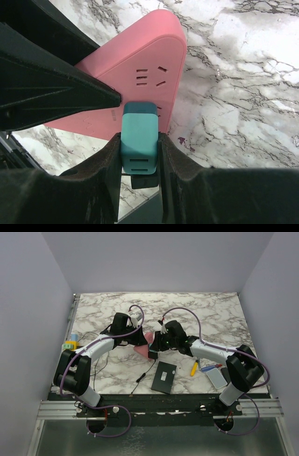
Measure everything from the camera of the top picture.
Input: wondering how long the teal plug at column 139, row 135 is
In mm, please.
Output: 54 mm
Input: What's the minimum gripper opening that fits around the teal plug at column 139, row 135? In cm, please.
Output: 2.5 cm
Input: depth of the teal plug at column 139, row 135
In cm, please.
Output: 12.4 cm
